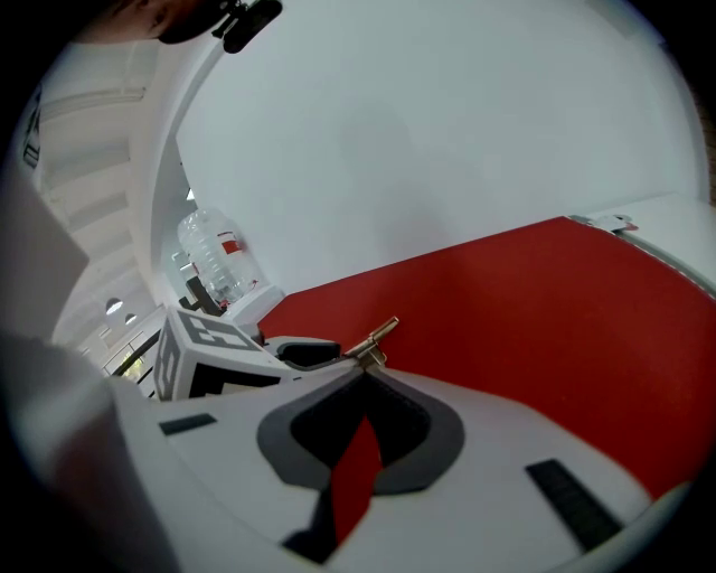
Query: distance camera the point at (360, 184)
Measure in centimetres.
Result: roughly 47.3 cm
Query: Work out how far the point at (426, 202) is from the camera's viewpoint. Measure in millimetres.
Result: roughly 441 mm
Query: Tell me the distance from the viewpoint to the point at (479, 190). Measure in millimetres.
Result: roughly 375 mm
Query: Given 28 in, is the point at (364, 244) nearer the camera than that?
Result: yes
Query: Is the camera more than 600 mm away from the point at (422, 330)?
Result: no
